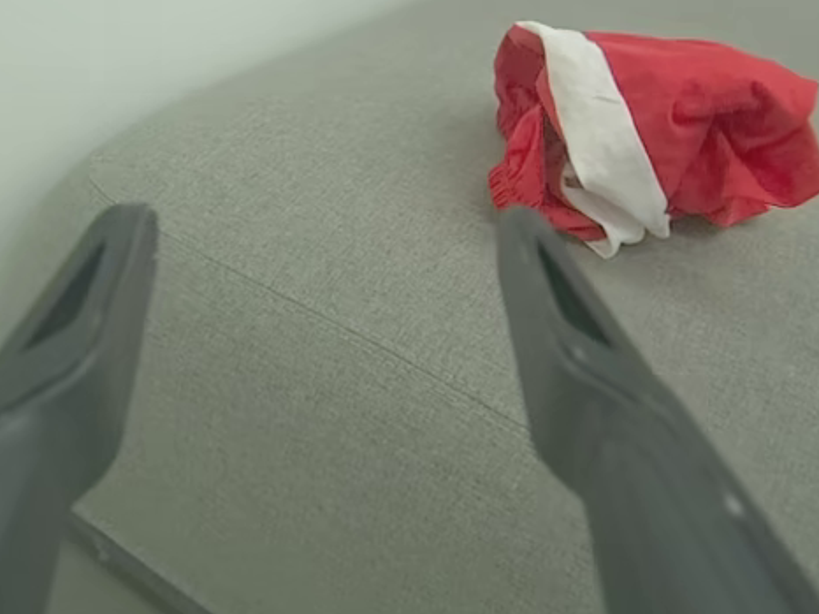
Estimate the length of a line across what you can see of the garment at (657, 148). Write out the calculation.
True size ≈ 10.2 cm
Endpoints: (648, 236), (670, 39)
Size in pixels = √((670 − 648)² + (236 − 39)²) = 198 px
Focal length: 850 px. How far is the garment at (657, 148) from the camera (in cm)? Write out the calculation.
Depth = focal length × true size / size in pixels = 850 × 10.2 / 198 = 43.8 cm
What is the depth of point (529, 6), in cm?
80.7
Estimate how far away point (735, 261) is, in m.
0.472
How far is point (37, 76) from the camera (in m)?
0.561
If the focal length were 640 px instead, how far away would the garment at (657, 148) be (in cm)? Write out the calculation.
Depth = focal length × true size / size in pixels = 640 × 10.2 / 198 = 33.0 cm
